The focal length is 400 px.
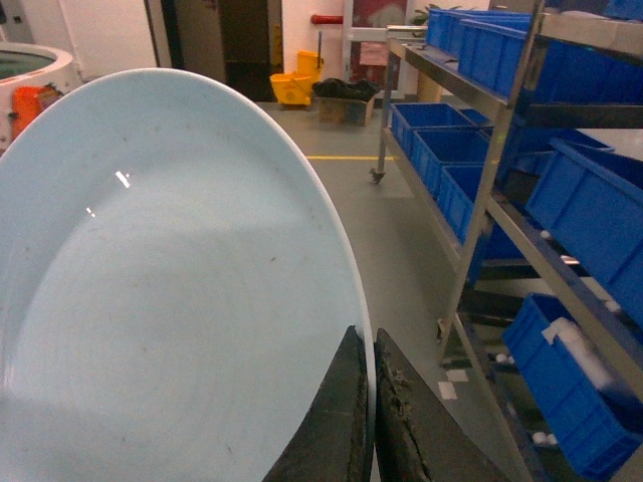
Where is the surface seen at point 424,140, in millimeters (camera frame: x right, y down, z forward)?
(486, -547, 2027)

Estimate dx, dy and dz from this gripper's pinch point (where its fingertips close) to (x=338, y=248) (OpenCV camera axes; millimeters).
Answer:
(-7, -23, -5)

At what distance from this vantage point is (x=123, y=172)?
14.9cm

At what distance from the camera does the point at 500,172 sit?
1.027m

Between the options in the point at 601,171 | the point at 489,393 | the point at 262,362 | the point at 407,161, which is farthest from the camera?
the point at 407,161

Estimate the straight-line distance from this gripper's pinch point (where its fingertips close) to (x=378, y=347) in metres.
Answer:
0.015

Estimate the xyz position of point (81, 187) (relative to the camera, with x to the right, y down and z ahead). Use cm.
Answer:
(-9.4, -2.3, 15.3)

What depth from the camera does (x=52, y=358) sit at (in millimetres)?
148

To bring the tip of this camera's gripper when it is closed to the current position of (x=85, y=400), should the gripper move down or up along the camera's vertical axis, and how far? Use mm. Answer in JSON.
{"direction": "down", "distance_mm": 30}

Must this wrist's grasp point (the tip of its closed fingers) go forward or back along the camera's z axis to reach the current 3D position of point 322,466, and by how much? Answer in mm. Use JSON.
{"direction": "back", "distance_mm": 41}

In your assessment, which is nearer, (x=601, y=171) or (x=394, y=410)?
(x=394, y=410)

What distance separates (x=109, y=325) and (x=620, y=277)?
0.815 metres

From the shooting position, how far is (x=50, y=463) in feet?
0.447

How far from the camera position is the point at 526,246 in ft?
2.901

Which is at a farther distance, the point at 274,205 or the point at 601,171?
the point at 601,171

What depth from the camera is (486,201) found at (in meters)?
1.067

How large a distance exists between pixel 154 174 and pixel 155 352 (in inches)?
2.45

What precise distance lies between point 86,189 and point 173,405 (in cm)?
8.8

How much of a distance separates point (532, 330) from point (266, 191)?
44.76 inches

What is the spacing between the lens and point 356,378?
0.078 meters

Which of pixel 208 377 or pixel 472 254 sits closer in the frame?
pixel 208 377

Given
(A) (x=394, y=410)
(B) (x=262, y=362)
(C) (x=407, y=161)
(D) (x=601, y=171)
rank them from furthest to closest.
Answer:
(C) (x=407, y=161) > (D) (x=601, y=171) > (B) (x=262, y=362) > (A) (x=394, y=410)

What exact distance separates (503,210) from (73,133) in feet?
3.292

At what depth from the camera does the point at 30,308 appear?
6.14 inches

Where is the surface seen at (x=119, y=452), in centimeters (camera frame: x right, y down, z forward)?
(-6.8, 6.7, 13.1)

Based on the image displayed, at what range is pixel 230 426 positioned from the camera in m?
0.118
